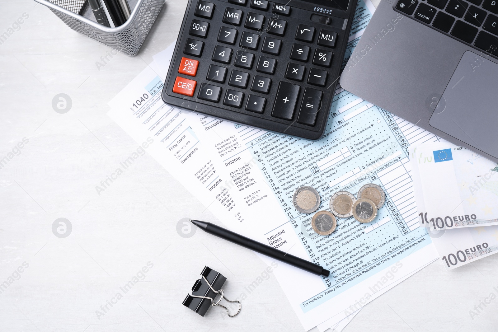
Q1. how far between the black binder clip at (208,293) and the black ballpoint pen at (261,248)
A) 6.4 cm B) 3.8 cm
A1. A

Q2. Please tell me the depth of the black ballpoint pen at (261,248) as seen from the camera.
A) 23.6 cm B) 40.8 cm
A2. B

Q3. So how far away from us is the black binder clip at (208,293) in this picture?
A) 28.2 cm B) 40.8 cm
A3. B

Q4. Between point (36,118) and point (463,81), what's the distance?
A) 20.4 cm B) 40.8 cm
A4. B

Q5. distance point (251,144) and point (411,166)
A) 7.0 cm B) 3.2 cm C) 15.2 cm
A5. C

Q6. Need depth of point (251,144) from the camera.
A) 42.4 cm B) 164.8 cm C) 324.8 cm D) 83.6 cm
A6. A

